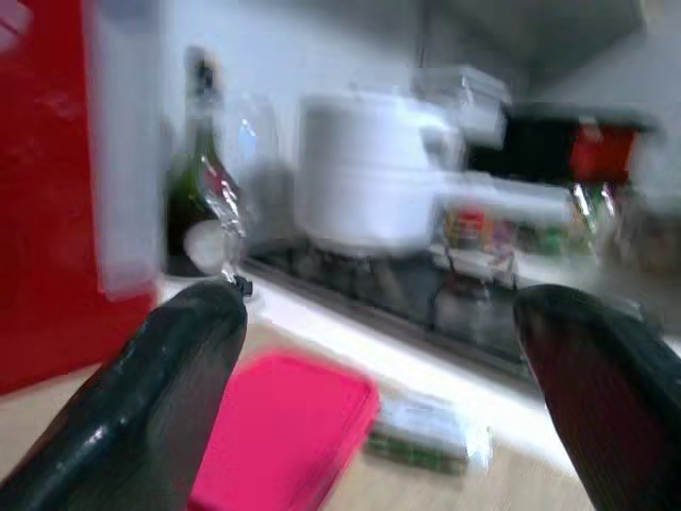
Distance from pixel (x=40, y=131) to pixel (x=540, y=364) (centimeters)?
Around 26.1 cm, point to point.
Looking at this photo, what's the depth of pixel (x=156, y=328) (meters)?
It's 0.069 m away.
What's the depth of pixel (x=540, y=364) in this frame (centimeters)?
I'd estimate 9.0 cm.
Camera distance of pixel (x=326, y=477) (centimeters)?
14.3 cm.
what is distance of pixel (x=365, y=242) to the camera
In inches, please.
It's 19.8 in away.
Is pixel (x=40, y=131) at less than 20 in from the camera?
yes
